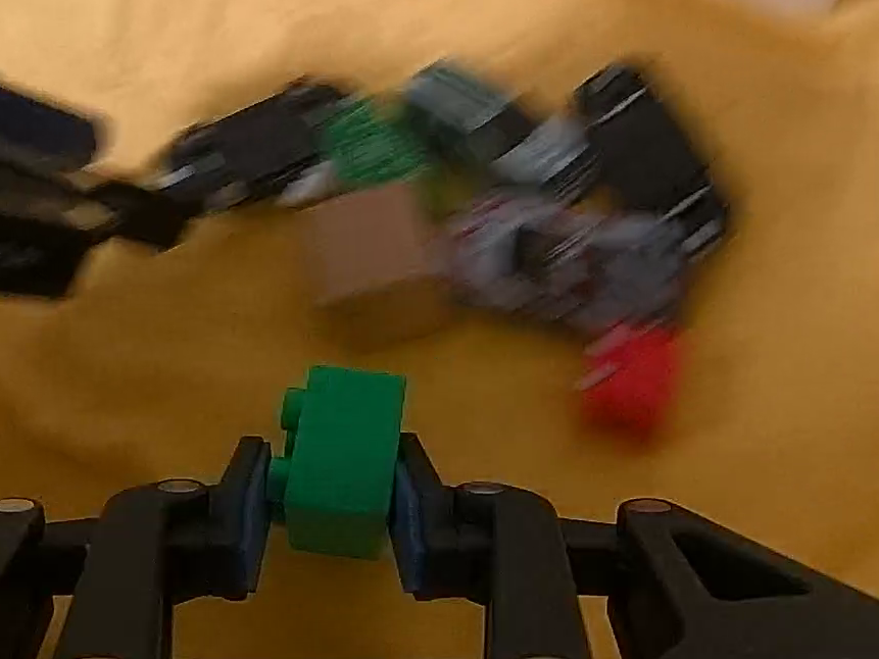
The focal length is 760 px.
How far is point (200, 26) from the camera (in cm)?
28.2
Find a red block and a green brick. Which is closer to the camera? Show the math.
Red block: pixel (628, 391), depth ≈ 15.8 cm
Green brick: pixel (344, 422), depth ≈ 12.7 cm
Comparison: 12.7 < 15.8
Answer: green brick
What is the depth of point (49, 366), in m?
0.209
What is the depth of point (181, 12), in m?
0.290
